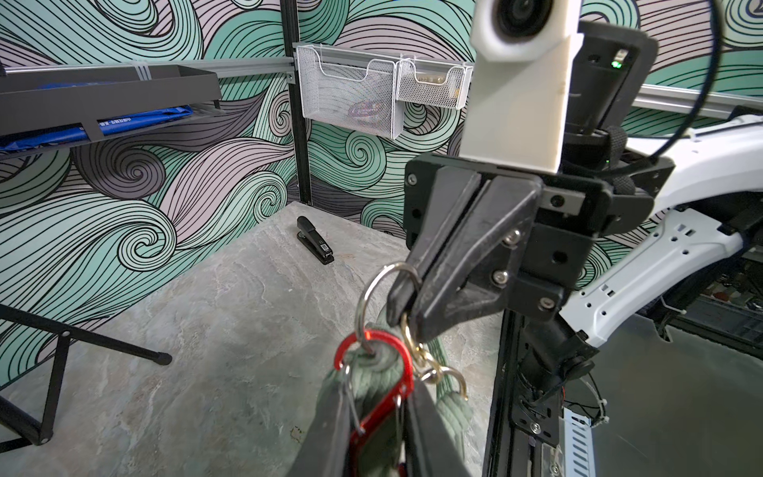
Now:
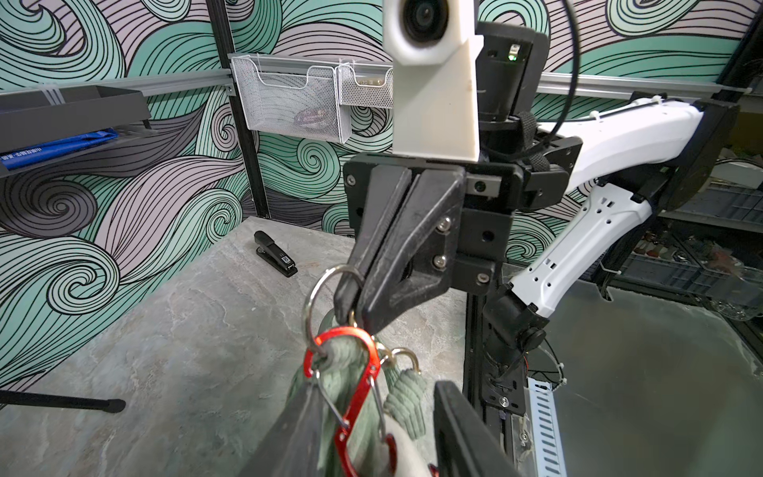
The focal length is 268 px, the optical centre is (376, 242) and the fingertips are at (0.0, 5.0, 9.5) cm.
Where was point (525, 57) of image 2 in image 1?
[629, 65]
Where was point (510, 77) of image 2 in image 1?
[607, 86]
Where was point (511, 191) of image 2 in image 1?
[595, 210]
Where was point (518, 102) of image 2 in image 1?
[609, 115]
